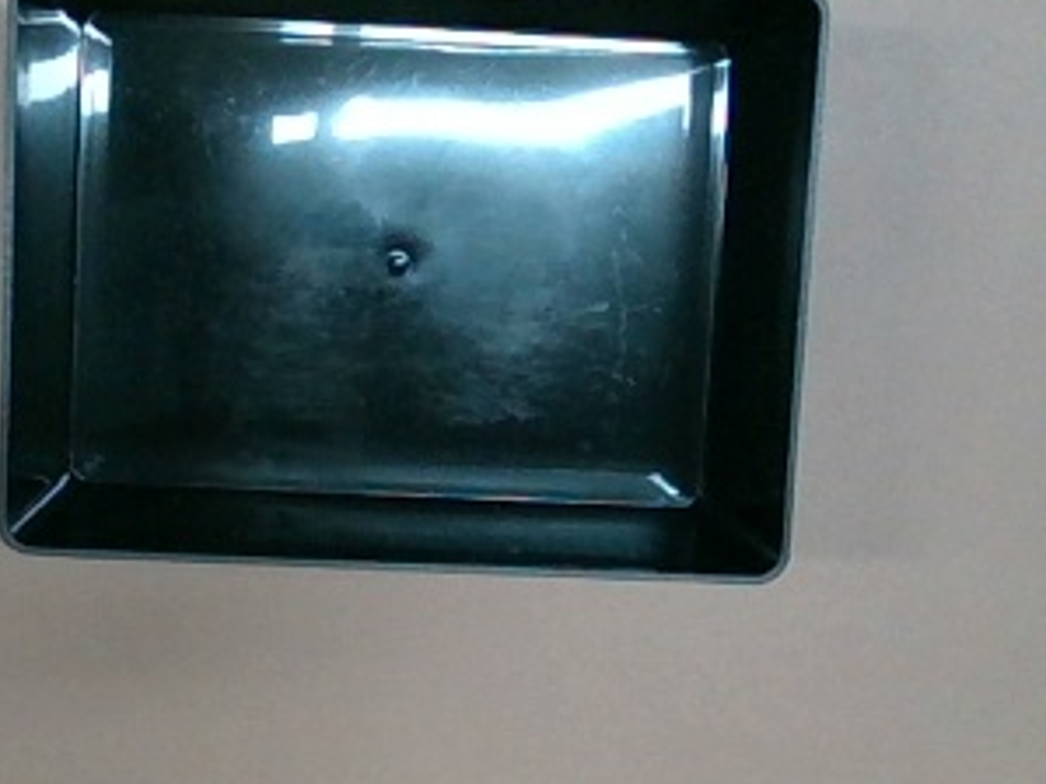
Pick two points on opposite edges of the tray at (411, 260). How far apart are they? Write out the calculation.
True span ~ 33.9 cm
Edge pixels: (7, 245), (800, 279)
Span in pixels = sqrt((800 - 7)**2 + (279 - 245)**2) = 794 px
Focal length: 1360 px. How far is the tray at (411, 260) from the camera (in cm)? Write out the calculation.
Distance = focal length * true span / span in pixels = 1360 * 33.9 / 794 = 58.1 cm
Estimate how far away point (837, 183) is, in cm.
64.3
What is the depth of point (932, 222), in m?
0.645
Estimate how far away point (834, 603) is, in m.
0.660
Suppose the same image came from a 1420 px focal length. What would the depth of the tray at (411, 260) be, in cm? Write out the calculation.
Distance = focal length * true span / span in pixels = 1420 * 33.9 / 794 = 60.6 cm
